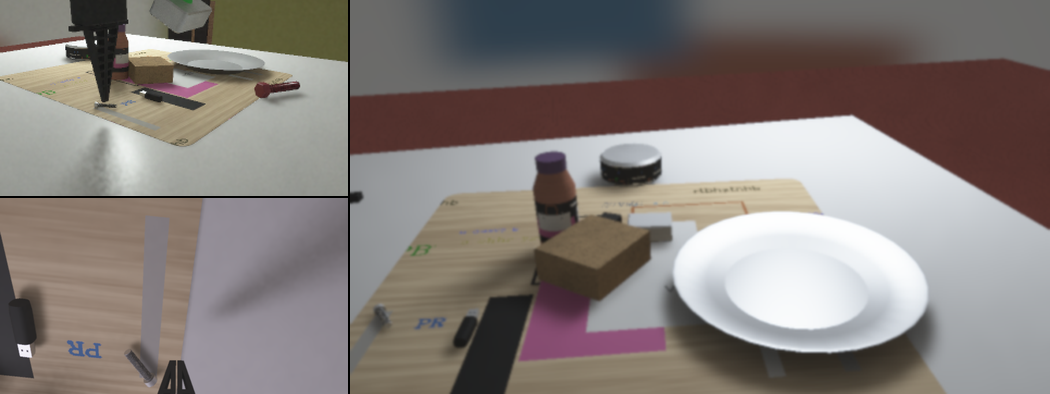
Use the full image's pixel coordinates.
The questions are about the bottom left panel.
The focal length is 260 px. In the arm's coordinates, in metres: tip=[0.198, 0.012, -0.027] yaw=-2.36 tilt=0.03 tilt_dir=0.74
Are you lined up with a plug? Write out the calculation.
Plug: pixel (22, 326)
Spot straight below the gripper: (177, 338)
Error right in the picture ~ -0.097 m
Error up in the picture ~ 0.013 m
Picture right, in the arm's axes = (cos(yaw), sin(yaw)) = (cos(-2.36), sin(-2.36)) = (-0.710, -0.704)
Picture up, in the arm's axes = (-sin(yaw), cos(yaw)) = (0.704, -0.710)
Move = error right * picture right + error up * picture up = -0.097 * (-0.710, -0.704) + 0.013 * (0.704, -0.710) = (0.078, 0.059) m
Goal = tip + move = (0.198, 0.012) + (0.078, 0.059) = (0.276, 0.071) m
Length of the move = sqrt(0.078**2 + 0.059**2) = 0.098 m
Lined up (within 0.02 m)? 0.098 >= 0.02, so no
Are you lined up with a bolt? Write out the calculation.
Bolt: pixel (141, 368)
Spot straight below the gripper: (177, 338)
Error right in the picture ~ -0.025 m
Error up in the picture ~ -0.023 m
Picture right, in the arm's axes = (cos(yaw), sin(yaw)) = (cos(-2.36), sin(-2.36)) = (-0.710, -0.704)
Picture up, in the arm's axes = (-sin(yaw), cos(yaw)) = (0.704, -0.710)
Move = error right * picture right + error up * picture up = -0.025 * (-0.710, -0.704) + (-0.023) * (0.704, -0.710) = (0.002, 0.034) m
Goal = tip + move = (0.198, 0.012) + (0.002, 0.034) = (0.200, 0.046) m
Length of the move = sqrt(0.002**2 + 0.034**2) = 0.034 m
Lined up (within 0.02 m)? 0.034 >= 0.02, so no
